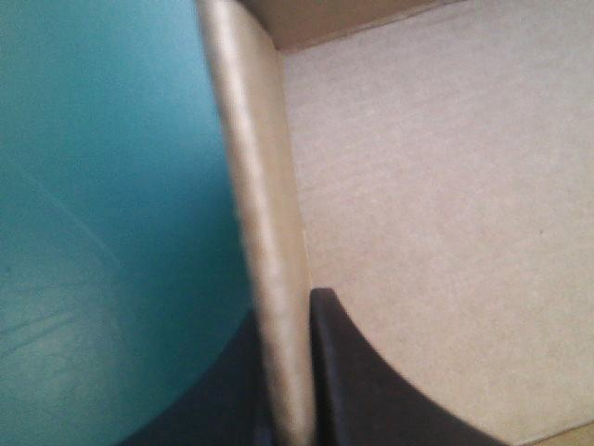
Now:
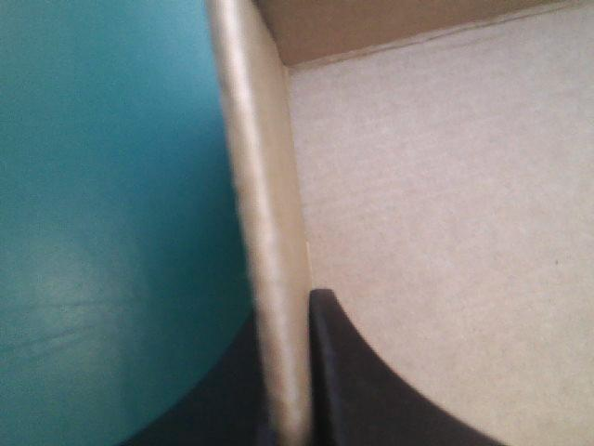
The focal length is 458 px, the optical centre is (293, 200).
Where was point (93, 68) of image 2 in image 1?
[87, 93]
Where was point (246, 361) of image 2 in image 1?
on the gripper
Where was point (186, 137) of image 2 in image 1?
[161, 144]
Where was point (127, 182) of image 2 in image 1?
[116, 181]
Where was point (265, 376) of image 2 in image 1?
on the gripper
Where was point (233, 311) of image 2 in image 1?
[205, 282]
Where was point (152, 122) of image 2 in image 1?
[135, 132]
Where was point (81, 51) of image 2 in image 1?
[77, 80]
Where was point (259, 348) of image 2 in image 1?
on the gripper
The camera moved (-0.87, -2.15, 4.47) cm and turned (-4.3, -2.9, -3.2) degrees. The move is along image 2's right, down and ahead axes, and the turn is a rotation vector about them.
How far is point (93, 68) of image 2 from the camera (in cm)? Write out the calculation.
In image 1: (87, 93)
Lens distortion: small
Corrected for the turn = (87, 93) rotated by (4.3, 2.9, 3.2) degrees = (117, 48)
Parallax in x = 117 − 93 = 24 px
Pixels from centre = 117 − 293 = -176 px
Depth = (focal length × move right − pixels from centre × move ahead) / parallax = (458 × (-0.87) − (-176) × 4.47) / 24 = (-398.46 − (-786.72)) / 24 = 388.26 / 24 = 16.2 cm
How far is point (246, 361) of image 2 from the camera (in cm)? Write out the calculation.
In image 1: it moves with the camera, so can't triangulate
Depth by eye ≈ 8.2 cm
